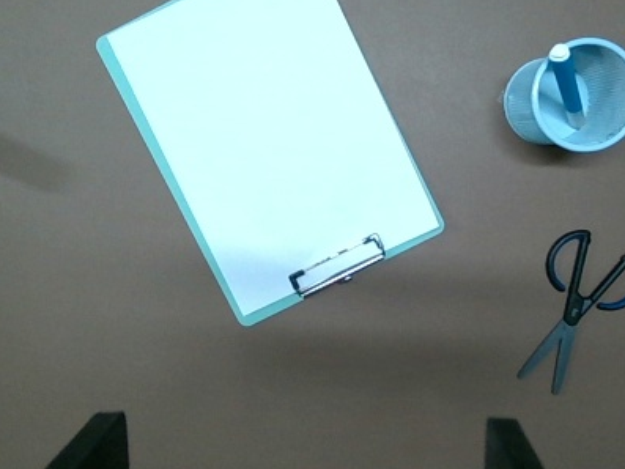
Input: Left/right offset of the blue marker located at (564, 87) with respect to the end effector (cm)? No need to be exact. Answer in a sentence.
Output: I need to move sideways to line up with the blue marker located at (564, 87), and the move is 19 centimetres right.
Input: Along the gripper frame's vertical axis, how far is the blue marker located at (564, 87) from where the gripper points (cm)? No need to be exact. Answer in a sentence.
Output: In the gripper frame, the vertical correction needed to align with the blue marker located at (564, 87) is 12 centimetres up.
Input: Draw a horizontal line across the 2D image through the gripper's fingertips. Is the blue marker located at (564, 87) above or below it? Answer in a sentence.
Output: The blue marker located at (564, 87) appears above the gripper's fingertips in the 2D image.
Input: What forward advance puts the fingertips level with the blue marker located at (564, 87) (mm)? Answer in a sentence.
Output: The approach depth from the fingertips to the blue marker located at (564, 87) is about 353 millimetres.
